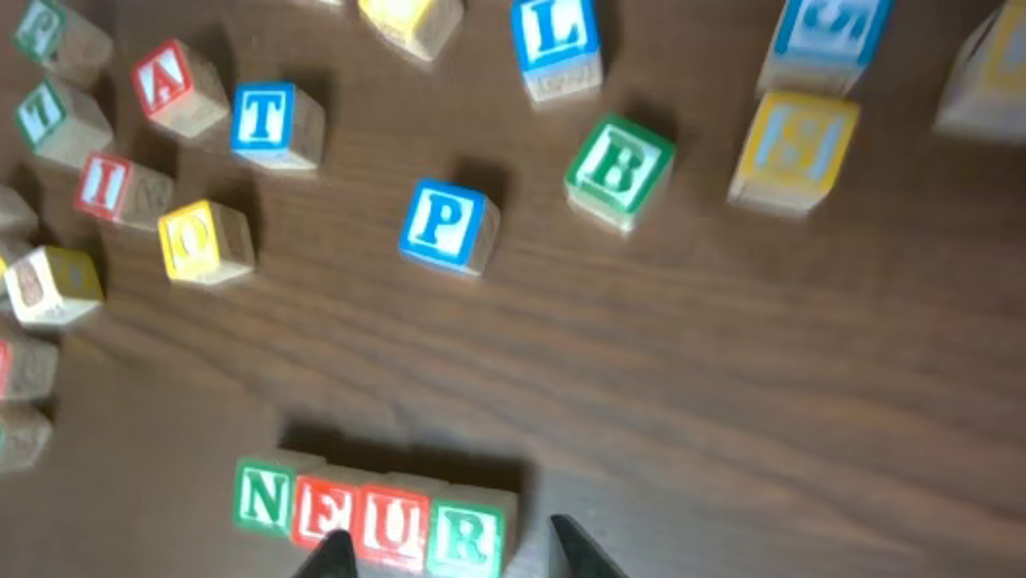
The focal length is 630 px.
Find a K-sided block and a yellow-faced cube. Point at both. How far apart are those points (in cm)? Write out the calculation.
K-sided block: at (575, 55), depth ≈ 23.5 cm
Yellow-faced cube: at (202, 231), depth ≈ 28.7 cm
Offset across the image ≈ 16.8 cm
Depth offset = 28.7 - 23.5 = 5.2 cm
Distance = sqrt(offset across the image^2 + depth offset^2) = sqrt(16.8^2 + 5.2^2) = 17.6 cm
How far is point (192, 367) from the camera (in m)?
0.32
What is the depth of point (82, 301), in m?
0.33
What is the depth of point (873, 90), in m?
0.23
